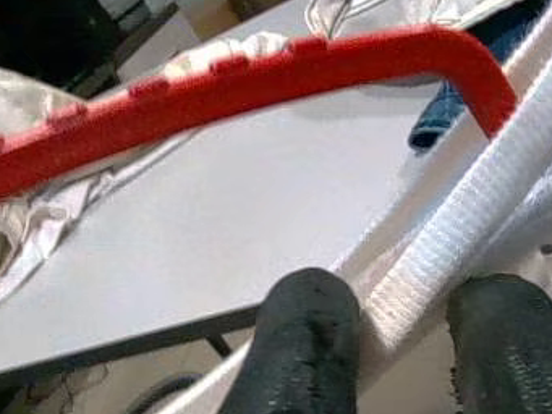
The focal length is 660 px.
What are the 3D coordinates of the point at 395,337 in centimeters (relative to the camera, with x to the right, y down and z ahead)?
(1.7, 1.9, 9.2)

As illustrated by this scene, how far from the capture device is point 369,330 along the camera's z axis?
94mm

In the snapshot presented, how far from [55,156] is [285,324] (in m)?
0.034

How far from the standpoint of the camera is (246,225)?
453 millimetres

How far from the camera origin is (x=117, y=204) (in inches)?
25.22

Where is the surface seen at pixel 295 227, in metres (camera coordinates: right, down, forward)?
(0.013, 0.013, 0.414)

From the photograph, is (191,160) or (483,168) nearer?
(483,168)

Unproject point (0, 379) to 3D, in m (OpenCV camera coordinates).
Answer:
(-0.193, 0.123, 0.480)

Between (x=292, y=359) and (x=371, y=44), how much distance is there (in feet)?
0.128

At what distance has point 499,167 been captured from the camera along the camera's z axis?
0.286 feet

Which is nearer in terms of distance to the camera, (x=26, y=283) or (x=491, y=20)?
(x=491, y=20)

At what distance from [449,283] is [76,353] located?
387 millimetres

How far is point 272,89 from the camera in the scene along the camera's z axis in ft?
0.260

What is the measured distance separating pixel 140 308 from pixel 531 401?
1.293ft

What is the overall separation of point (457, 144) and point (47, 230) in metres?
0.584

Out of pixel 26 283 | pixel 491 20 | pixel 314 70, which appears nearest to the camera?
pixel 314 70

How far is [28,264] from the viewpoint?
0.611 m

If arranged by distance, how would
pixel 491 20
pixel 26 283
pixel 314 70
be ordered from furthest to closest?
pixel 26 283 > pixel 491 20 > pixel 314 70

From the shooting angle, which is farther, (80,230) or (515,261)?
(80,230)

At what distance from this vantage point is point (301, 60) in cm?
7.9

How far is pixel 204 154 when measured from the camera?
0.630m

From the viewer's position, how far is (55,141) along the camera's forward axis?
0.080 metres
